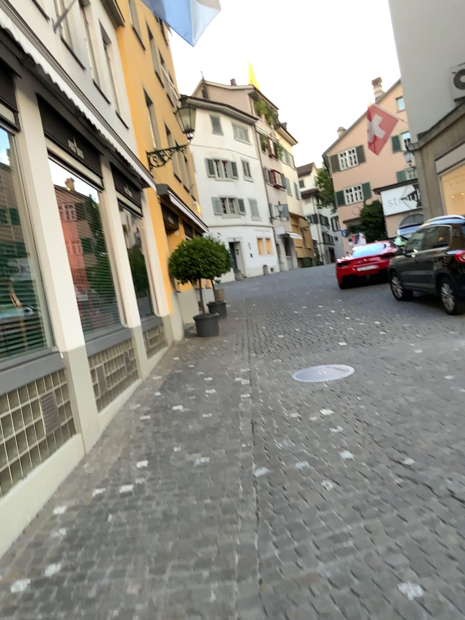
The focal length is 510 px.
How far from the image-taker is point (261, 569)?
2.45 metres

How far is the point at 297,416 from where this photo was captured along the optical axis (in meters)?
4.59

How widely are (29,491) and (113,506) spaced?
0.55 metres

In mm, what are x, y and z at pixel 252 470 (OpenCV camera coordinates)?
(145, 1175, 3609)

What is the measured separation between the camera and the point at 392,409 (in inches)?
172

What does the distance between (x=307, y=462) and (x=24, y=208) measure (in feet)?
10.4

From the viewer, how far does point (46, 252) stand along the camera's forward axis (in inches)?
179

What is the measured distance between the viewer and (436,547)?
2.39 metres

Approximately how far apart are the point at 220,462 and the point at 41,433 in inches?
53.4

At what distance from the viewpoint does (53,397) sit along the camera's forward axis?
13.4ft

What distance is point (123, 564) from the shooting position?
8.73 ft

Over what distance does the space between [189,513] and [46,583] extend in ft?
2.88

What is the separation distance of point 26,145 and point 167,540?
3.46 metres

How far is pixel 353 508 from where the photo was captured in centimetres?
287

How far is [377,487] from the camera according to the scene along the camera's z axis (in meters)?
3.08

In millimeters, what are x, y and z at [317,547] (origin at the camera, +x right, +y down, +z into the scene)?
(427, 1214, 2545)

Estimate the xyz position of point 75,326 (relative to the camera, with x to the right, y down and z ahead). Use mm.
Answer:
(-1405, 213, 4602)
